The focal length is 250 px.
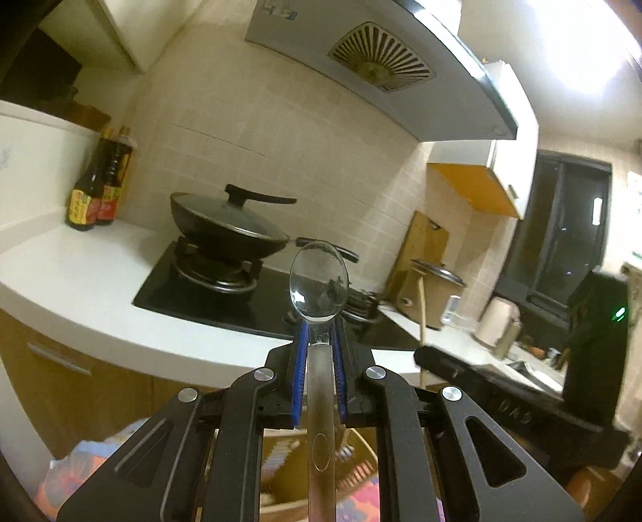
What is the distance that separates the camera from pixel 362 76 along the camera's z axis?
658 millimetres

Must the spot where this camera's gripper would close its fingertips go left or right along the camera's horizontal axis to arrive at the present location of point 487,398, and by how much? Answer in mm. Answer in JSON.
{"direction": "right", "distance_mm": 85}

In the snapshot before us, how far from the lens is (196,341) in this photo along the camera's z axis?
30.9 centimetres

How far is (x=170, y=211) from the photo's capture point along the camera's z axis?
0.70 meters

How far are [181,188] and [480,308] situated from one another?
1.69 meters

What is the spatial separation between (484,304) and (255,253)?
146.4cm

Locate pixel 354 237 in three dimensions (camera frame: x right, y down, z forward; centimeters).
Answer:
(13.9, -12.2, 101.9)

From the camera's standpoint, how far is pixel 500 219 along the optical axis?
115.5 cm

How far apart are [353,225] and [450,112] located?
60.6cm

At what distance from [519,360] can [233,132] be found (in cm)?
159.8

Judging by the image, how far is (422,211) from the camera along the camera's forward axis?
3.699ft

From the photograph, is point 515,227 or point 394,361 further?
point 515,227

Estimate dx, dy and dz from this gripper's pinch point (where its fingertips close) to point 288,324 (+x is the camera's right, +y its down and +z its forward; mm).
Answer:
(-64, 82, 351)

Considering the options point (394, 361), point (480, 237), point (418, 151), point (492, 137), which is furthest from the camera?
point (480, 237)

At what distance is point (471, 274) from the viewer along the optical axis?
4.090 ft

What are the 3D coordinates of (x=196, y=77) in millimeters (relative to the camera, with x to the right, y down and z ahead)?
(-421, -639, 571)

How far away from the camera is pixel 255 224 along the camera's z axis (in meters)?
0.51

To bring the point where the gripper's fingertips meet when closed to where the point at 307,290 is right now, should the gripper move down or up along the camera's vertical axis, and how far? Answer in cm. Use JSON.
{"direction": "up", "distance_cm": 2.1}

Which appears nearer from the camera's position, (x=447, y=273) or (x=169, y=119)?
(x=169, y=119)

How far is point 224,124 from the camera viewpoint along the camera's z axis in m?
0.68

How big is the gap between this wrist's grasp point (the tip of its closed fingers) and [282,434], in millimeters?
138

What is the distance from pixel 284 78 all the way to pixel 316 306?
0.90 m

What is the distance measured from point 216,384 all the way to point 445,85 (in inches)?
36.75

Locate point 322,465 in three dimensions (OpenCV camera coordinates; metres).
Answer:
(0.001, 0.093, 0.087)

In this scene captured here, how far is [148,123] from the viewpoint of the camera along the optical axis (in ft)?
1.85

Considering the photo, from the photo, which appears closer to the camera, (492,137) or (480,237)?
(492,137)

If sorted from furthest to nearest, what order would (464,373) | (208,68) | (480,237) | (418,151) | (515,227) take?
1. (515,227)
2. (480,237)
3. (418,151)
4. (208,68)
5. (464,373)
